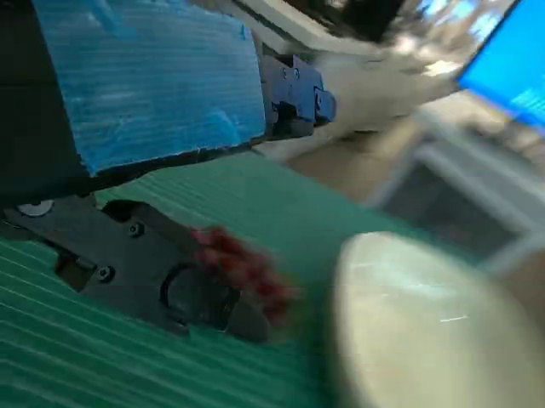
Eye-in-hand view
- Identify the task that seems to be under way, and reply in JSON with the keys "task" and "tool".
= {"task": "picking up or moving a bunch of red, grape-like items near a pale dish", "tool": "dark gripper"}
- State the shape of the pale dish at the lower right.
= It looks rounded, like a circle or an oval.
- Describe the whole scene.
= A dark gripper with blue tape on it is over a green, ridged surface, next to a blurry cluster of small red items that look like grapes. A pale, rounded dish sits at the lower right. The background is blurred and tilted, with a bright blue screen-like panel in the upper right corner.
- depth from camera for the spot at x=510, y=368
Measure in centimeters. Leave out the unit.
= 34.9
